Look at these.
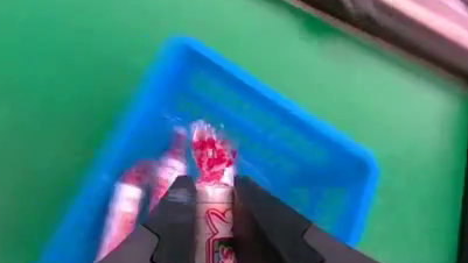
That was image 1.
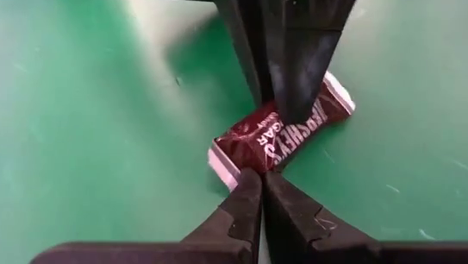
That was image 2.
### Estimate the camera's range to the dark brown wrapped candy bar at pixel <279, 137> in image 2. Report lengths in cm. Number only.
10.5

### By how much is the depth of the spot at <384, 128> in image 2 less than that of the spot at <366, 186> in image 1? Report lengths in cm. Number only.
8.2

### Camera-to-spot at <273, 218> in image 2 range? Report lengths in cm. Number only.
8.5

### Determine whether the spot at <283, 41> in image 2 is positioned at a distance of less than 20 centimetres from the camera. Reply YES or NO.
YES

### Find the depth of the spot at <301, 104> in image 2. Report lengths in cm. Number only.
10.1

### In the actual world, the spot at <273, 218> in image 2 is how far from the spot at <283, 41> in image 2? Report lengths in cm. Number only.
5.5

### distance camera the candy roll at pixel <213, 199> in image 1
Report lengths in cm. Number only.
10.1

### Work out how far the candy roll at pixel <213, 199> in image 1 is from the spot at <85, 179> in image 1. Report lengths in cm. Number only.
11.8

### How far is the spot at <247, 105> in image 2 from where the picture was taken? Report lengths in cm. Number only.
12.3

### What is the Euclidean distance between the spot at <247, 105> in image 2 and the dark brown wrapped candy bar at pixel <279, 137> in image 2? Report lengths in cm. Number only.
2.6

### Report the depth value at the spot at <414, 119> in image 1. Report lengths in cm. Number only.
29.4

